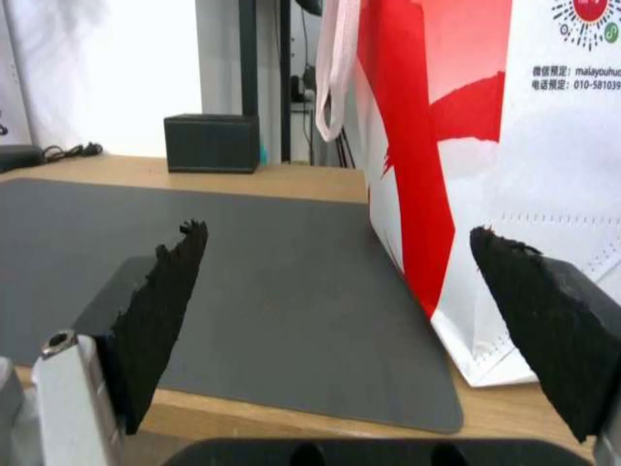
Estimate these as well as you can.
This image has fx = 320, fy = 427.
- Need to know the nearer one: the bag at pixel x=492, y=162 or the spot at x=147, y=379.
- Looking at the bag at pixel x=492, y=162 and the spot at x=147, y=379, the camera sits closer to the spot at x=147, y=379.
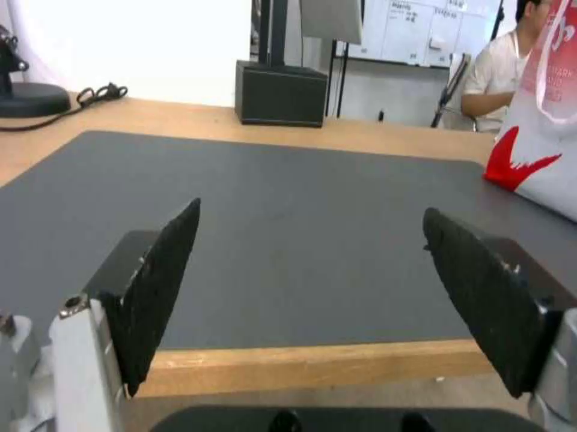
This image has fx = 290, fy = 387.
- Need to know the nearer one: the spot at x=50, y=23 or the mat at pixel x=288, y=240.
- Looking at the spot at x=50, y=23 and the mat at pixel x=288, y=240, the camera sits closer to the mat at pixel x=288, y=240.
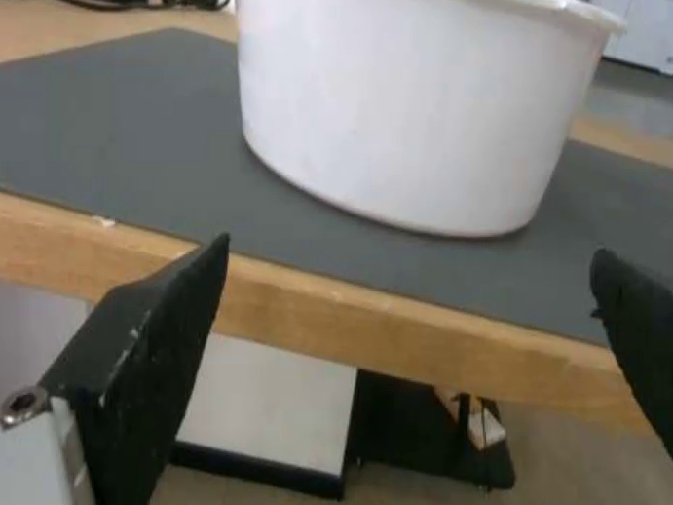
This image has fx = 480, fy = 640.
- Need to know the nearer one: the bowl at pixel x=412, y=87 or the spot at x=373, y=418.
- Looking at the bowl at pixel x=412, y=87 and the spot at x=373, y=418, the camera sits closer to the bowl at pixel x=412, y=87.
